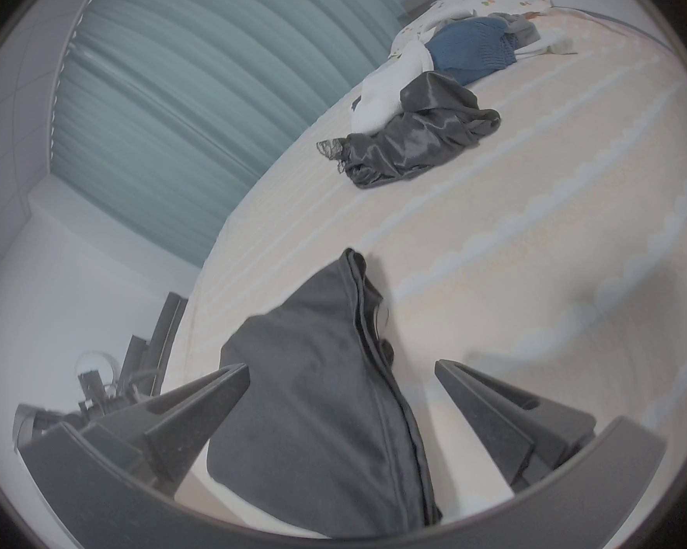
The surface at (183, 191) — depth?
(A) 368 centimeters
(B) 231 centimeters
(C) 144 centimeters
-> C
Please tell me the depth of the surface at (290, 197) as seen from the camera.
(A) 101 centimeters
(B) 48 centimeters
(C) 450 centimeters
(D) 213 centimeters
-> B
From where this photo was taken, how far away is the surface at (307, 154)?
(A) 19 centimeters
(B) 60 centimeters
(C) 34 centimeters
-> B
